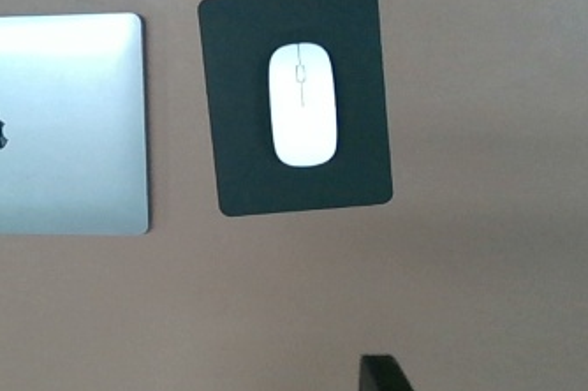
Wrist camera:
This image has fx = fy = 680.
Work out how long the white mouse is. Report lengths in centimetres. Format: JSON
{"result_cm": 11.4}
Do you know how wide the white mouse is in centimetres? Format: JSON
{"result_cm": 6.0}
How far away does the white mouse sit from the point where this was shot in centimetres? Format: JSON
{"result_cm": 62.8}
